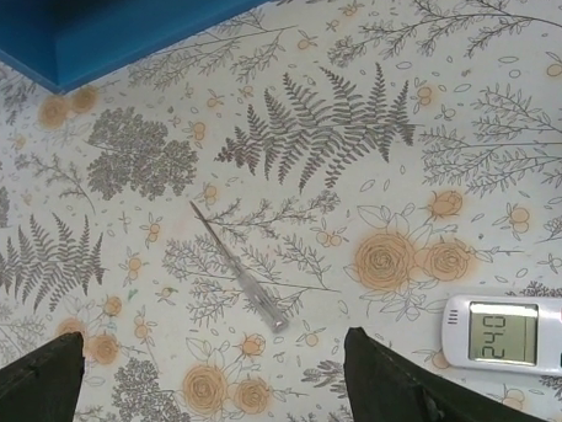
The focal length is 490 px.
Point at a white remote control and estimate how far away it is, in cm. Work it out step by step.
Location: (522, 335)
Endpoints: (525, 373), (529, 298)
Size in the image = √((529 - 525)² + (373 - 298)²) = 75 px
Physical size ≈ 4.5 cm
Distance = focal length × physical size / size in the image = 490 × 4.5 / 75 = 29.4 cm
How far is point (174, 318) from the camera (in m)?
0.41
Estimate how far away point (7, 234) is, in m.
0.51
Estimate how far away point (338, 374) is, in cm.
34.9
